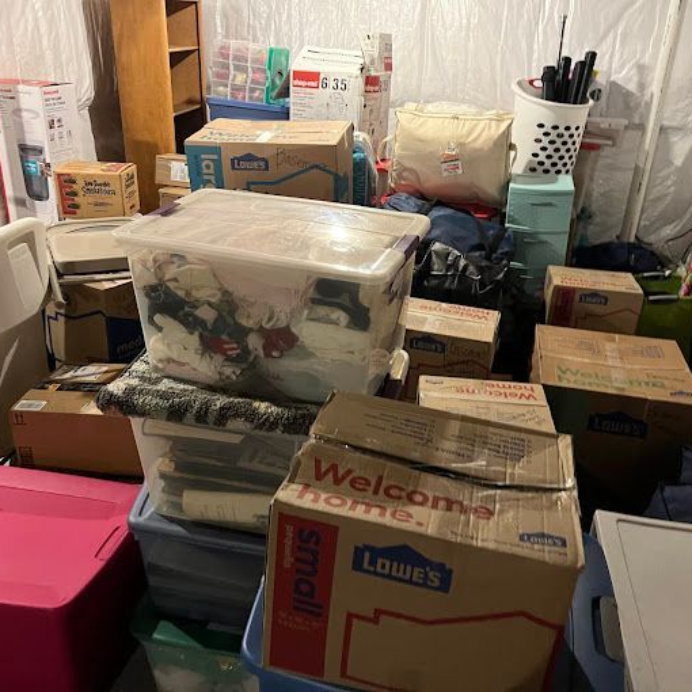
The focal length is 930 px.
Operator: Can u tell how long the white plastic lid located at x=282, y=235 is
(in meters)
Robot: 0.54 metres
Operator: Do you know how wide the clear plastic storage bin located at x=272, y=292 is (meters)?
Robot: 0.47 metres
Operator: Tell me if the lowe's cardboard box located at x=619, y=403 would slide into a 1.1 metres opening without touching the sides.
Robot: Yes
